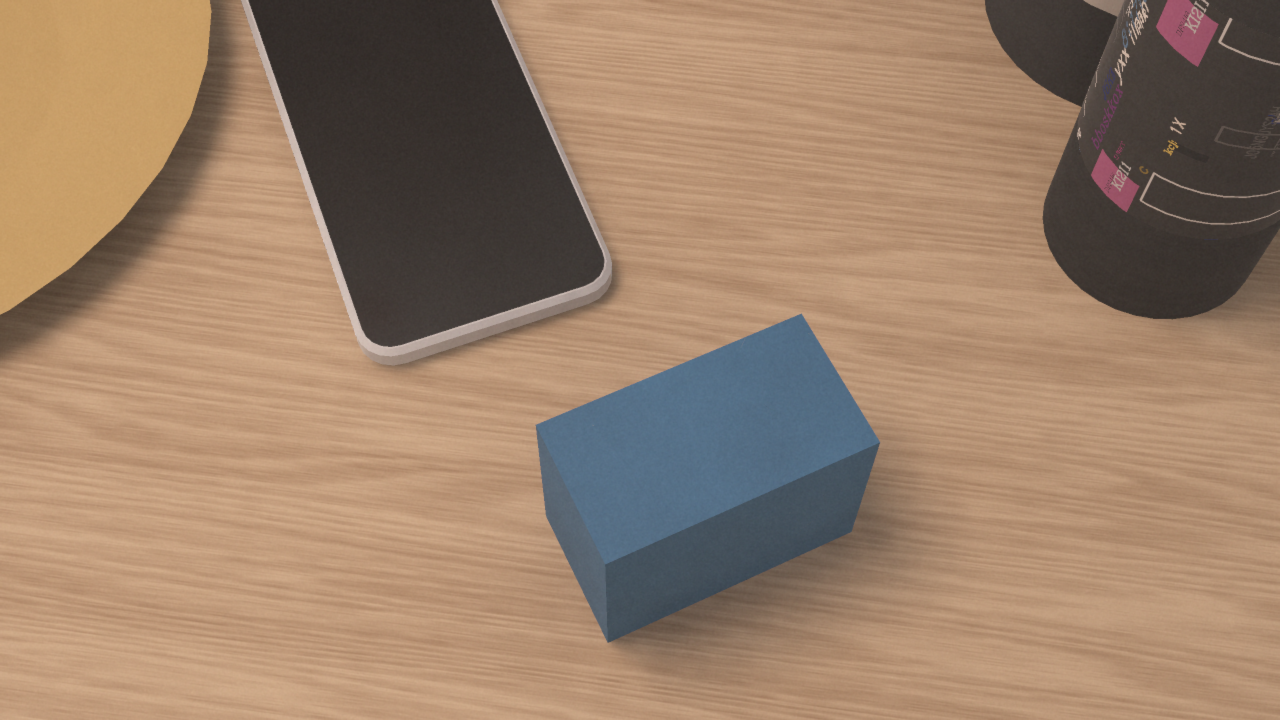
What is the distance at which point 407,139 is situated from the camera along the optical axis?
0.452 m

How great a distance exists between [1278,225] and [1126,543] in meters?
0.091

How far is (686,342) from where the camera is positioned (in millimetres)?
430

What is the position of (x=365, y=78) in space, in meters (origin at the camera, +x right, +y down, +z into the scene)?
(-0.080, -0.082, 0.463)

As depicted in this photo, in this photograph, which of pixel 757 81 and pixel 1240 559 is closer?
pixel 1240 559

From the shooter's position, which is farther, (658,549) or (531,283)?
(531,283)

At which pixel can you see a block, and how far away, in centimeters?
[705,475], 35.4 centimeters

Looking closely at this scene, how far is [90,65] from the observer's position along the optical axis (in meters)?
0.465

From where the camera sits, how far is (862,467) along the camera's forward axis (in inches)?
14.43

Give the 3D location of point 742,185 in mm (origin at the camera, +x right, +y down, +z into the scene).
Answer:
(30, -50, 456)

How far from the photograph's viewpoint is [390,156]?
1.475ft

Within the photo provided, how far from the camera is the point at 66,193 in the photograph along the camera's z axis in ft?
1.437

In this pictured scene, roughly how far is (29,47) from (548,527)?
0.724 ft

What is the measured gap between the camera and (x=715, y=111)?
0.468m

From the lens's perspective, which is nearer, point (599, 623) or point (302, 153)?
point (599, 623)

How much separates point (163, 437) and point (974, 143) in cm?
24.3

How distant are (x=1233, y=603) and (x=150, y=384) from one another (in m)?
0.286

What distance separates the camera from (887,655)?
388 millimetres
